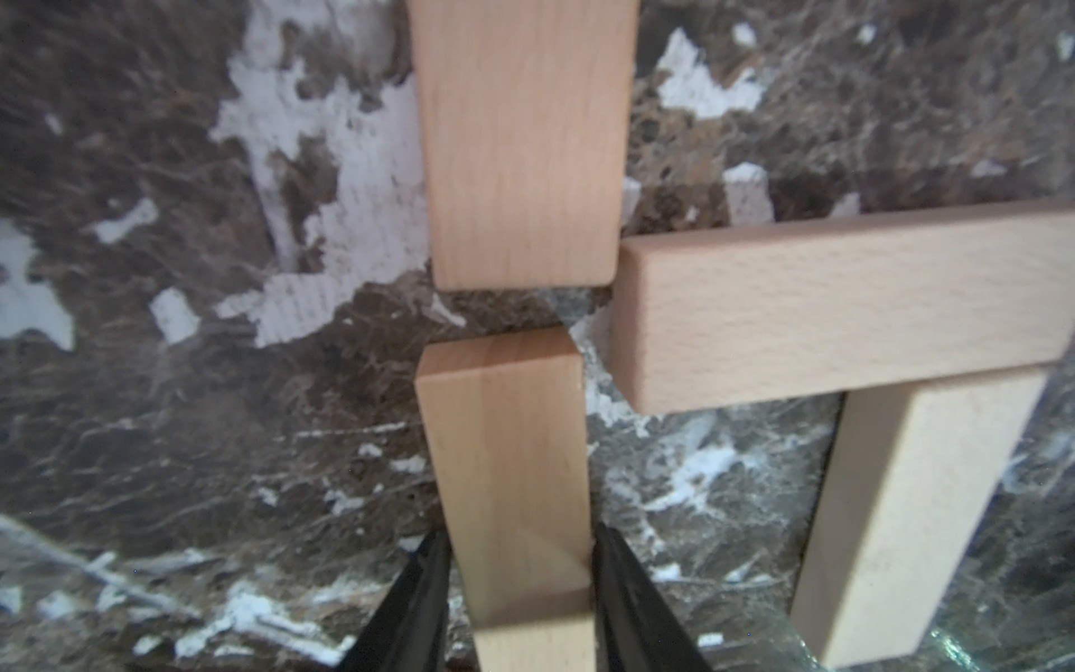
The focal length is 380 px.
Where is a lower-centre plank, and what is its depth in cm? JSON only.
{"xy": [504, 442], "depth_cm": 7.1}
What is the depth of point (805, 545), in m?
0.11
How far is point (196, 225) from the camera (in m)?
0.06
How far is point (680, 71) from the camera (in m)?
0.06
